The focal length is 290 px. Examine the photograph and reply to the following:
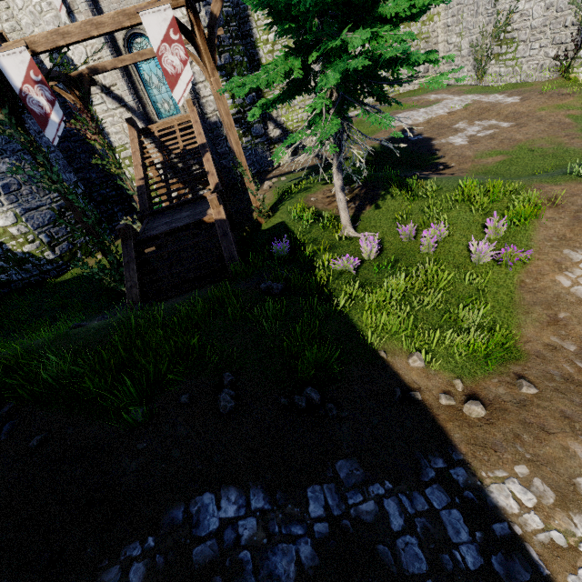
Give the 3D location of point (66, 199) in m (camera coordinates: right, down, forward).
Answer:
(-7.24, -2.95, 9.40)

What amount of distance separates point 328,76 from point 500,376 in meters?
6.66

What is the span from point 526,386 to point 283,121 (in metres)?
21.1

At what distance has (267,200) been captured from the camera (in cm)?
1305

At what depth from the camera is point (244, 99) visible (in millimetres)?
18016

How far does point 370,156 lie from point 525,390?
16.3 metres

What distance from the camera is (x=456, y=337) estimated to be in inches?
232

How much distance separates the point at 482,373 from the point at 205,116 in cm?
1879

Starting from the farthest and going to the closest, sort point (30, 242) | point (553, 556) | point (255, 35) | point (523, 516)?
1. point (255, 35)
2. point (30, 242)
3. point (523, 516)
4. point (553, 556)

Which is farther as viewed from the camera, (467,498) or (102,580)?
(467,498)

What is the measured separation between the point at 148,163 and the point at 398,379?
15628mm

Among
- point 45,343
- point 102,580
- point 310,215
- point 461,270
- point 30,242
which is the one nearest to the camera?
point 102,580

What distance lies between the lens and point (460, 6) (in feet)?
80.6

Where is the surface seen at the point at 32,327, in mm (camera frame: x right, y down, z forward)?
(-9870, 1405, 11102)

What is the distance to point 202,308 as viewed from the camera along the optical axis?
5.89 meters

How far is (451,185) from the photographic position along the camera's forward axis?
10.3 m

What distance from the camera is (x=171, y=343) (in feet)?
16.1

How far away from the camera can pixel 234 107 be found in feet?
57.3

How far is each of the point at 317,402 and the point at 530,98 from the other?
23122 mm

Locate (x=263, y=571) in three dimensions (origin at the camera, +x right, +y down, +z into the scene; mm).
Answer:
(-294, 2975, 3086)

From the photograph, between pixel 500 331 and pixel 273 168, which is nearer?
pixel 500 331

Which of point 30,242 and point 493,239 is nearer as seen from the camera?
point 493,239

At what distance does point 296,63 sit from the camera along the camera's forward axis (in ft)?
23.6
